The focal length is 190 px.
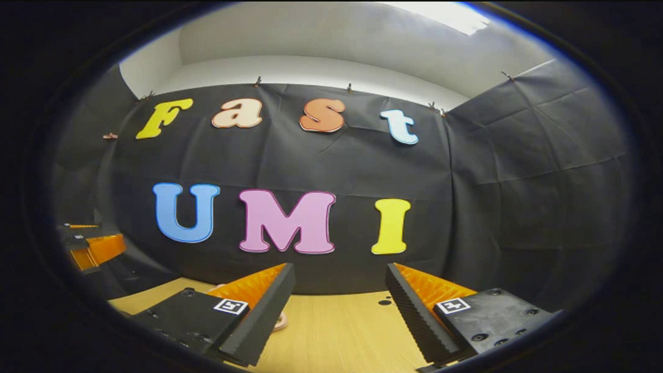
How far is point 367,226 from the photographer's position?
0.728m

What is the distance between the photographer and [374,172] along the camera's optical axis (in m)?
0.758

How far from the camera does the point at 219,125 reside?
0.671 metres

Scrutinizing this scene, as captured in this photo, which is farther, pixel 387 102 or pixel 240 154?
pixel 387 102

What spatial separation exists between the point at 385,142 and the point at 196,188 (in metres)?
0.847

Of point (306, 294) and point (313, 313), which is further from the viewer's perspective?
point (306, 294)

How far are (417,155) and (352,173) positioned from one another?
357 millimetres

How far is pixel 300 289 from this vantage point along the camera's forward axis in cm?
65.6

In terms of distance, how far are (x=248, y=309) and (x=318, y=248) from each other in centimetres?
65.1

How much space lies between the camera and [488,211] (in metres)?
0.618

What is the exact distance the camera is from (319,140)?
738 mm

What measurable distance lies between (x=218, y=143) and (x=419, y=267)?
114.4cm

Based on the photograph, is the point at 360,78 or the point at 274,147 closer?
the point at 274,147

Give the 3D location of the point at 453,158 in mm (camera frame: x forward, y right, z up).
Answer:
(842, 665, 193)

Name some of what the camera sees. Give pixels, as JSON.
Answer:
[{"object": "pink suitcase handle", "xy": [280, 320]}]

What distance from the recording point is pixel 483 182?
0.658 metres

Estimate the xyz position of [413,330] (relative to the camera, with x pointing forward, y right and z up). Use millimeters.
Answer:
(60, 44, -87)

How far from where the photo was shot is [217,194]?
0.629m
